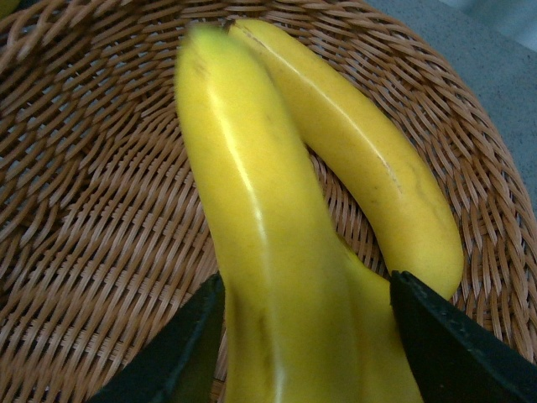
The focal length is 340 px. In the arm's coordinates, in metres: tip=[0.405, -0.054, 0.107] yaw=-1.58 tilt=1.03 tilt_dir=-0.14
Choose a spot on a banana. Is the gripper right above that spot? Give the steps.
Banana: pixel (261, 243)
Where the gripper would land: (295, 280)
Offset right in the image ≈ -0.011 m
Offset up in the image ≈ 0.010 m
Image right, in the arm's axes = (cos(yaw), sin(yaw)) = (cos(-1.58), sin(-1.58)) = (-0.009, -1.000)
Image up, in the arm's axes = (-sin(yaw), cos(yaw)) = (1.000, -0.009)
Move = offset right × image right + offset up × image up = -0.011 × (-0.009, -1.000) + 0.010 × (1.000, -0.009) = (0.010, 0.011) m
New position = tip + move = (0.405, -0.054) + (0.010, 0.011) = (0.415, -0.043) m
Distance to move = √(0.010² + 0.011²) = 0.015 m
Lined up (within 0.02 m)? 0.015 < 0.02, so yes
